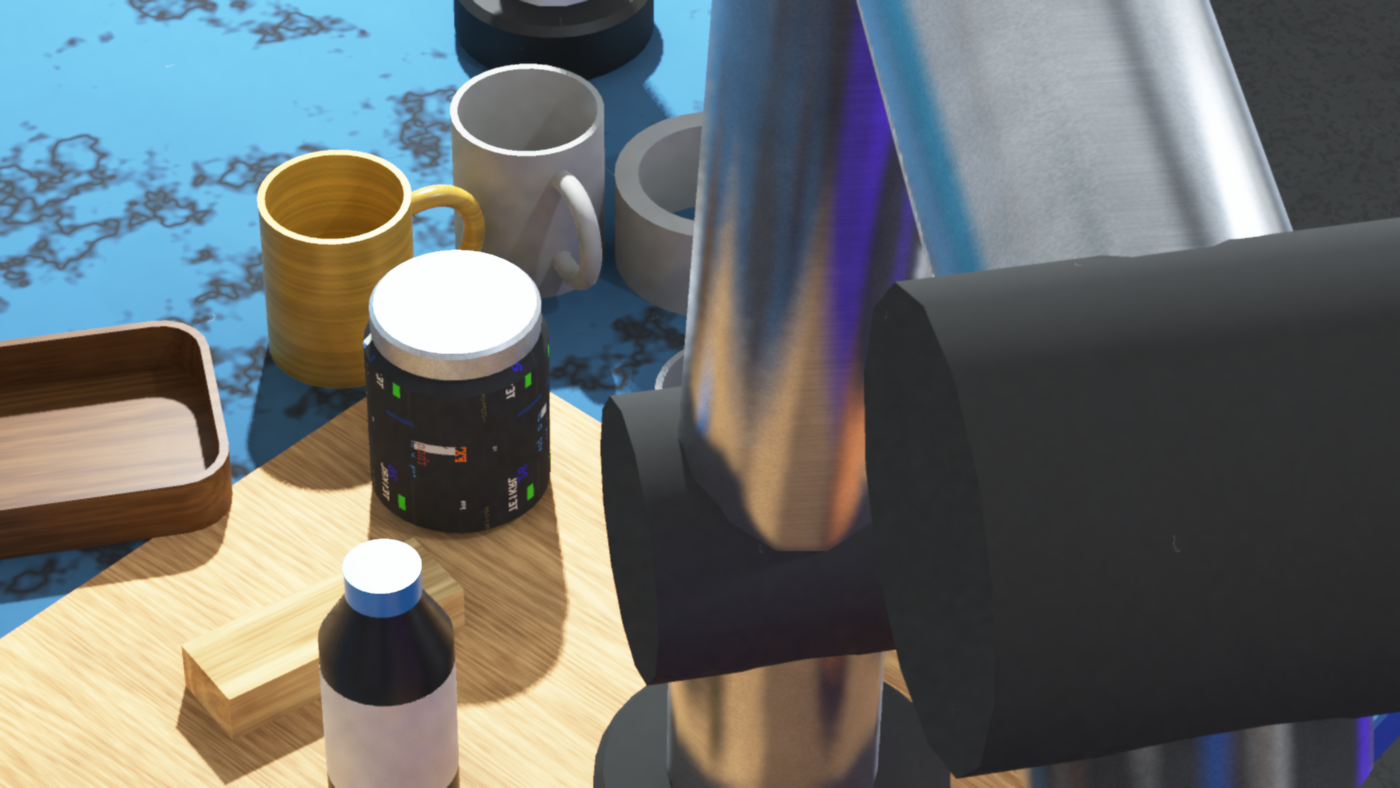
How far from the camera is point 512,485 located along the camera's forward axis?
162.9cm

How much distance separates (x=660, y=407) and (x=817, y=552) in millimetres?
79

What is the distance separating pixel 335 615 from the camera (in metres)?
1.463

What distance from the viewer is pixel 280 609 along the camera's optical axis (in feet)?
5.159

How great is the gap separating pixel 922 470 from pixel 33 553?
0.886 m

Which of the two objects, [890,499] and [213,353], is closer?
[890,499]

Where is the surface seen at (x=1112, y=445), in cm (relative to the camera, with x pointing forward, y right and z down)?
(76.9, 8.4, 1.0)

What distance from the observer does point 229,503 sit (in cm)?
165.3

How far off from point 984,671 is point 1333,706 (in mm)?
81

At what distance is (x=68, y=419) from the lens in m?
1.693

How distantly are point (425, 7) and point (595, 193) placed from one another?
0.790 feet

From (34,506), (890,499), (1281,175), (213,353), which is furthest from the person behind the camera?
(1281,175)

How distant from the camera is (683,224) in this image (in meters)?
1.736

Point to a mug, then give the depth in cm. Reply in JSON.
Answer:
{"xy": [338, 255], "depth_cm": 166.8}

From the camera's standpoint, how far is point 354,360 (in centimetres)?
170.9

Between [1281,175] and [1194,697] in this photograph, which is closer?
[1194,697]

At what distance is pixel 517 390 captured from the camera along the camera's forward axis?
5.240ft

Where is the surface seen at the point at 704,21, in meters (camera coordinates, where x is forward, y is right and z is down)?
(1.943, 0.002, -0.191)
